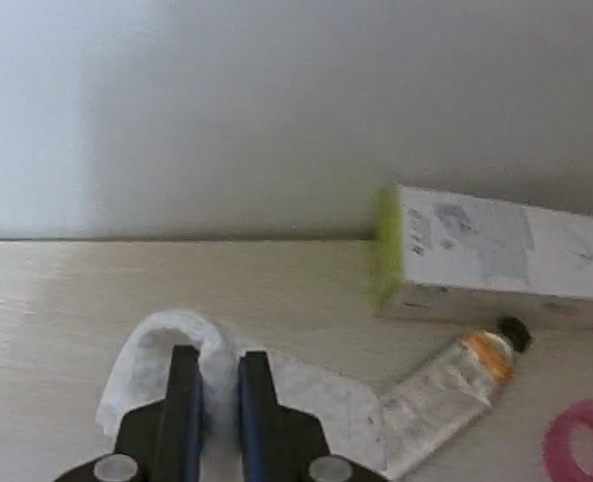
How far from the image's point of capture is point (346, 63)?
210mm

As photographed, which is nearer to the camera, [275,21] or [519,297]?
[275,21]

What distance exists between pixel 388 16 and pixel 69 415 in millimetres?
216

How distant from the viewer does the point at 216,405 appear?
0.367ft

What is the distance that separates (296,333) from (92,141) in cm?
13.3

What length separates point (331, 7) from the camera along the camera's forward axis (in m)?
0.188

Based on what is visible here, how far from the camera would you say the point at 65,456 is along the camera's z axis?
0.203 m

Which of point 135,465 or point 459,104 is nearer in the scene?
point 135,465

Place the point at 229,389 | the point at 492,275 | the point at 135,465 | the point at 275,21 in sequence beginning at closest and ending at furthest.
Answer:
1. the point at 135,465
2. the point at 229,389
3. the point at 275,21
4. the point at 492,275

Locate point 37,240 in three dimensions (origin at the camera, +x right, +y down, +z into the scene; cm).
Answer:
(-13.6, 0.0, 25.7)

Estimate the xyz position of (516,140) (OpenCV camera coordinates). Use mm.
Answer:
(117, -51, 261)

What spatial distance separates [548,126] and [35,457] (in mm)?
296

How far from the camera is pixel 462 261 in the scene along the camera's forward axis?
0.829ft

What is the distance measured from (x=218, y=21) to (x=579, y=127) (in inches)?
7.85

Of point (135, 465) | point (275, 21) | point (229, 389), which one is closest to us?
point (135, 465)

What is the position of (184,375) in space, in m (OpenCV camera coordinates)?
(-0.023, 0.028, 0.107)

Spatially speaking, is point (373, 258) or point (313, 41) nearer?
point (313, 41)

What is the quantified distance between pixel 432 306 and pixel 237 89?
0.141 metres

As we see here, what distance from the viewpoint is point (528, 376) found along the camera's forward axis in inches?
10.50

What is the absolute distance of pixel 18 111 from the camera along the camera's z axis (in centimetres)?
20.0

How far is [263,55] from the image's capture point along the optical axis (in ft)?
0.660

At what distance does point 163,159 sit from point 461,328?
17.7 centimetres

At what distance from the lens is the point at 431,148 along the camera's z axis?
257 mm
